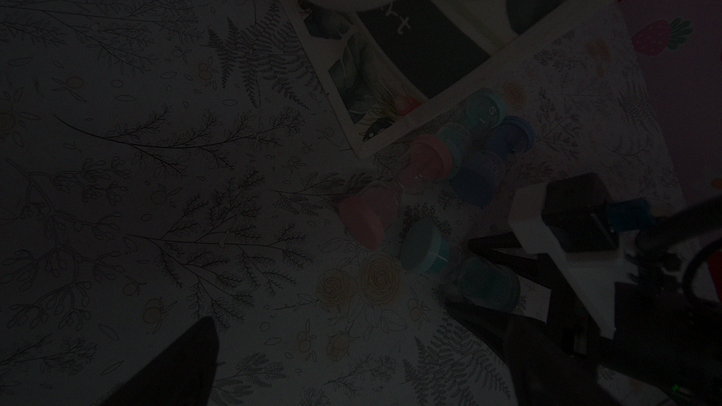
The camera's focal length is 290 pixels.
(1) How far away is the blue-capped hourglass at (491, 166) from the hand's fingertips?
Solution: Looks like 8.7 inches.
